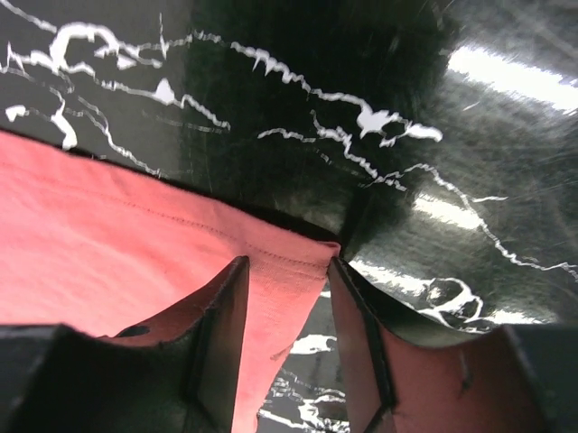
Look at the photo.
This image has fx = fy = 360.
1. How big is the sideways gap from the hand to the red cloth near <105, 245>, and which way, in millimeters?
left: 90 millimeters
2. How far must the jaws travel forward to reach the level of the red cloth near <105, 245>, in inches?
~0.8 inches
